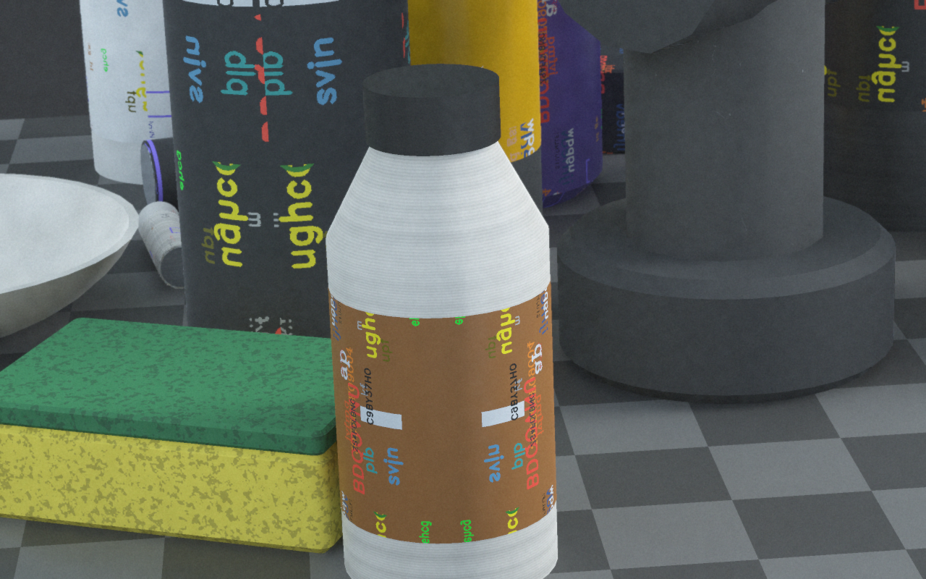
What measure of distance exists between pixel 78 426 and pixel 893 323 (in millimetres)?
234

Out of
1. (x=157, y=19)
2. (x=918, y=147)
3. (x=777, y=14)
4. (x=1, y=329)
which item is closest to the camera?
(x=777, y=14)

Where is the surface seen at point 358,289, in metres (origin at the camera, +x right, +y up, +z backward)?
(-0.023, 0.000, -0.548)

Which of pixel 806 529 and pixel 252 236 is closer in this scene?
pixel 806 529

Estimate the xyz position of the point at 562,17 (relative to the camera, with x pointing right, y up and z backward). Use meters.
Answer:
(0.033, 0.089, -0.826)

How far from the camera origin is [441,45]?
2.421 ft

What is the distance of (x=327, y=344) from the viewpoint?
638 mm

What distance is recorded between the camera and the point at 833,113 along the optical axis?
80.9cm

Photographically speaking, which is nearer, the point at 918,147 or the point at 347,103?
the point at 347,103

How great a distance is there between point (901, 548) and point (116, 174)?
1.314 feet

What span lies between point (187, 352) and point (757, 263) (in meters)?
0.15

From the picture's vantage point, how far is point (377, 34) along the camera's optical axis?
0.66 m

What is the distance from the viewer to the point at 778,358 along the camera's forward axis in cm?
66.6

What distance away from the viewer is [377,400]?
55.3 cm

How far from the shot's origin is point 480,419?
1.809 feet

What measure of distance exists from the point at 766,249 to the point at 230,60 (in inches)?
5.98

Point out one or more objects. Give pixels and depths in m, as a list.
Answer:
- battery (163, 241): 0.785 m
- sponge (174, 434): 0.593 m

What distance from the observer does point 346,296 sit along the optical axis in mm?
552
